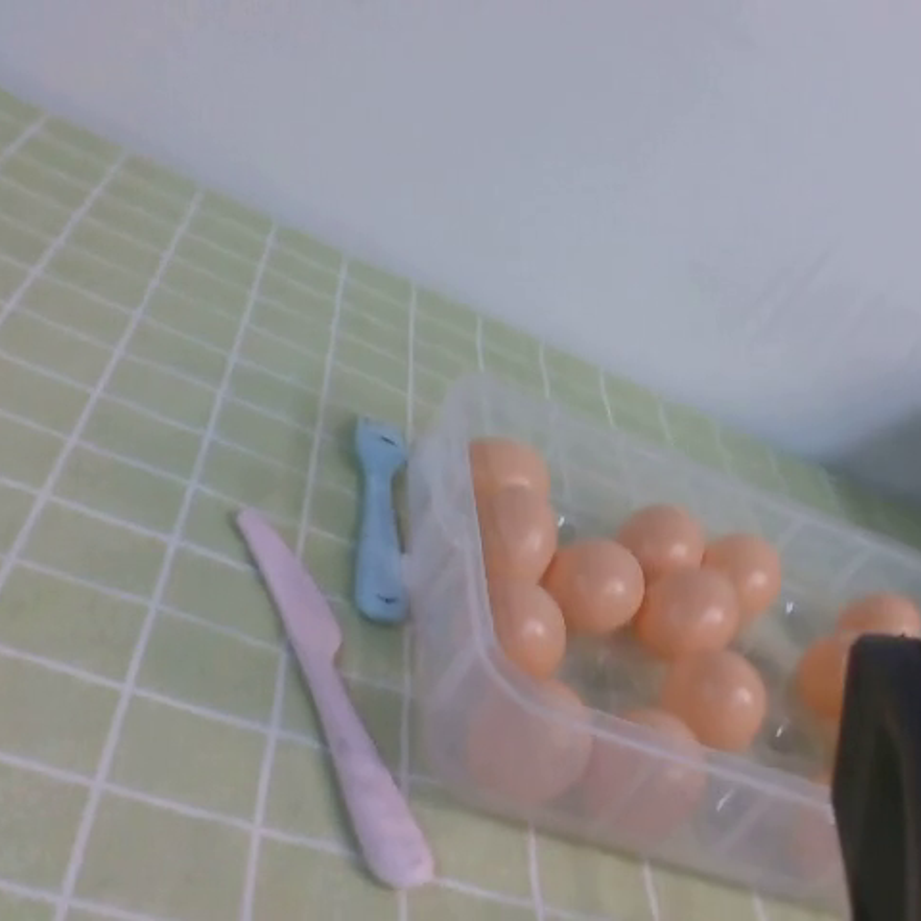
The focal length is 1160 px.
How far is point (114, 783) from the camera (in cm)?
32.9
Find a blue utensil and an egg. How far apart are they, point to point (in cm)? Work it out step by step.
Blue utensil: at (378, 442), depth ≈ 53.6 cm
Egg: at (595, 584), depth ≈ 48.6 cm
Difference across the image ≈ 11.4 cm
Depth difference = 53.6 - 48.6 = 5.0 cm
Distance = √(difference across the image² + depth difference²) = √(11.4² + 5.0²) = 12.4 cm
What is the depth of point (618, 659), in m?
0.498
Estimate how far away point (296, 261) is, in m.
0.698
